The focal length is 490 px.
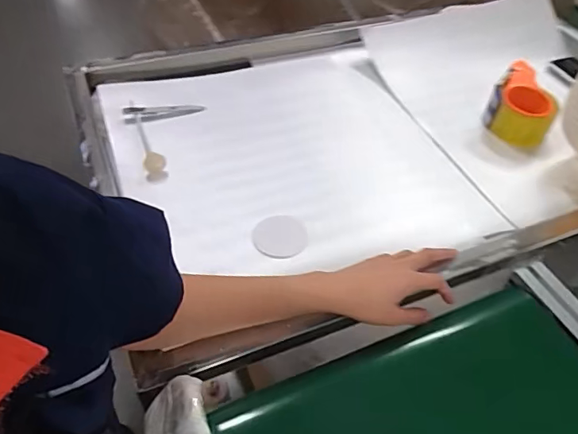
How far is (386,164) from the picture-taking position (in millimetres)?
765

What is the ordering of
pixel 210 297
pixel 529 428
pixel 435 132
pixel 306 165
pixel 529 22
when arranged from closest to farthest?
pixel 210 297, pixel 529 428, pixel 306 165, pixel 435 132, pixel 529 22

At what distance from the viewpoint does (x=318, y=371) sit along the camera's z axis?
52.5 centimetres

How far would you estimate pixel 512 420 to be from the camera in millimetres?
615

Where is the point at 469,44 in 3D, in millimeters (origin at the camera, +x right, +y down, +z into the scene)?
(371, -353, 1003)

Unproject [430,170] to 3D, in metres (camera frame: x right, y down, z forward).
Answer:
(0.223, -0.073, 0.767)

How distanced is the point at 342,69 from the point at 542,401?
64.4cm

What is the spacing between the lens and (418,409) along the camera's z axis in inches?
25.86

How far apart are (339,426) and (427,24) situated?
0.788 metres

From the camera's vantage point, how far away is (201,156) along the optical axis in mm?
762

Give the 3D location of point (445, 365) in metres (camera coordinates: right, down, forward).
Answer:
(0.208, 0.197, 0.649)

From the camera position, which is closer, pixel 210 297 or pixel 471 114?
pixel 210 297

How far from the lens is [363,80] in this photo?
92.6 cm

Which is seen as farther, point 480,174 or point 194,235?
point 480,174

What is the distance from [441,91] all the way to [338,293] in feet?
1.946

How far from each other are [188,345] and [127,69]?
0.547m

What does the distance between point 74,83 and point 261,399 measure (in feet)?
1.899

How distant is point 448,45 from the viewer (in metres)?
1.002

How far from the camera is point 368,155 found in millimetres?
788

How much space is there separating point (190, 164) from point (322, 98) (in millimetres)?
282

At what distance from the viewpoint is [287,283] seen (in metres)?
0.508

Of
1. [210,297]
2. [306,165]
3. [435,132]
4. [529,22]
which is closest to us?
[210,297]

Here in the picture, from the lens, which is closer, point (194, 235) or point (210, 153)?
point (194, 235)
